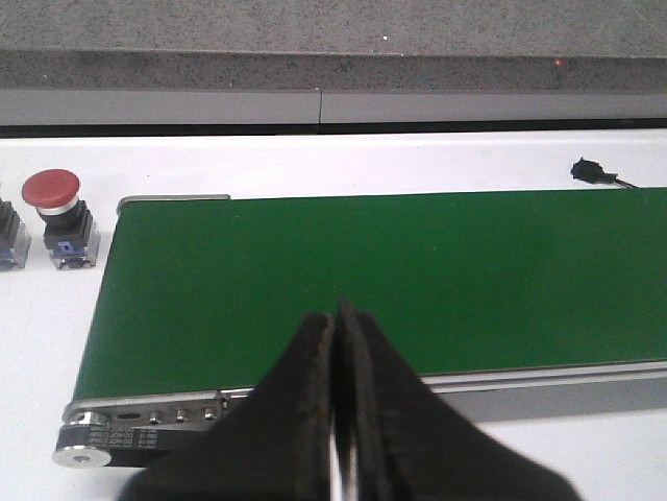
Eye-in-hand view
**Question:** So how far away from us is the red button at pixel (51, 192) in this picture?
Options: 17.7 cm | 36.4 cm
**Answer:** 36.4 cm

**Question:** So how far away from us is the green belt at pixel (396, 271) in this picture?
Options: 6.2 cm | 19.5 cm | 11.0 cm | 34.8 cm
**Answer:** 34.8 cm

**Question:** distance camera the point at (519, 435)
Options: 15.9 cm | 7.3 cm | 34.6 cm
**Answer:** 34.6 cm

